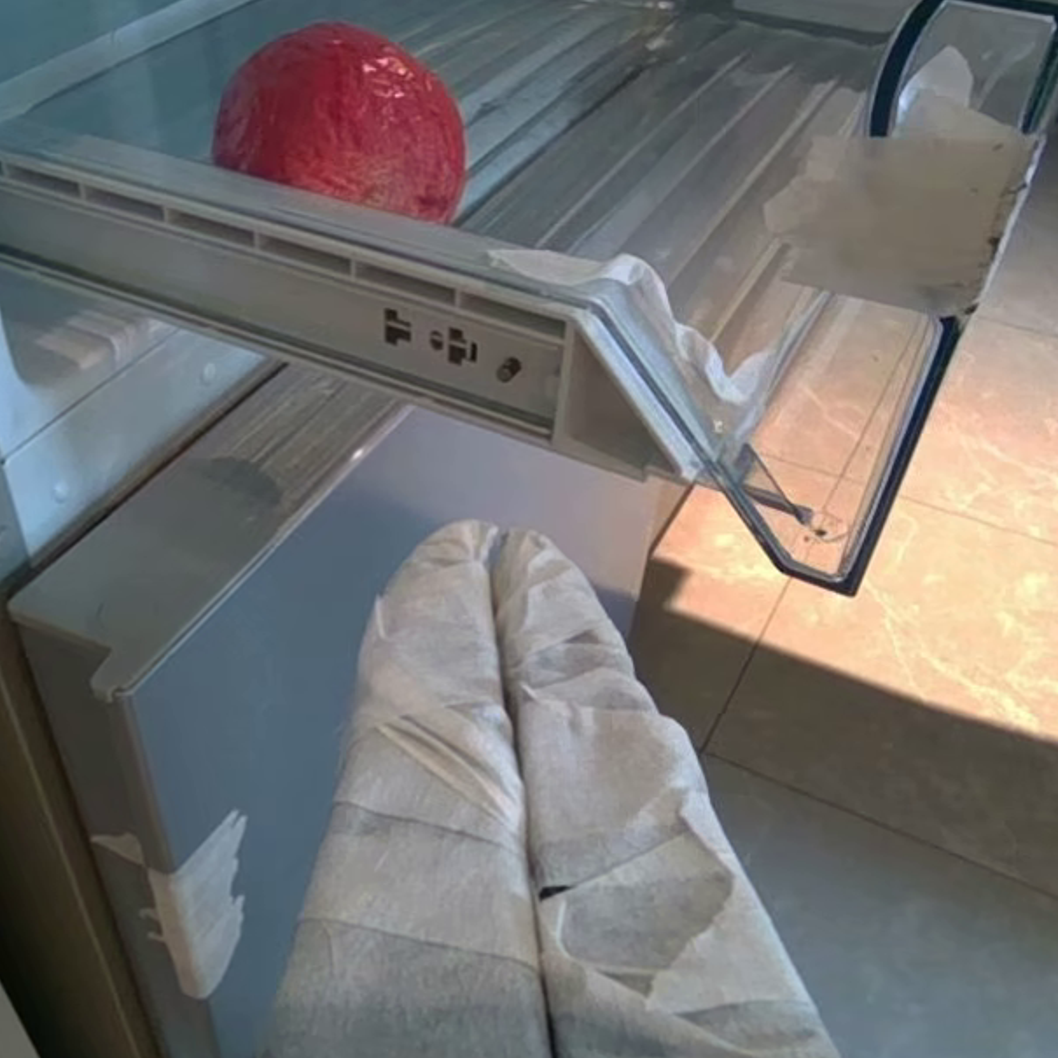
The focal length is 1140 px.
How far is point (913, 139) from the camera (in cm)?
20.2
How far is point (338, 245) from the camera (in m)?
0.282
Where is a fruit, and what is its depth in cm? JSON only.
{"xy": [340, 119], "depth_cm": 31.6}
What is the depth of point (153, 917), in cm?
42.8
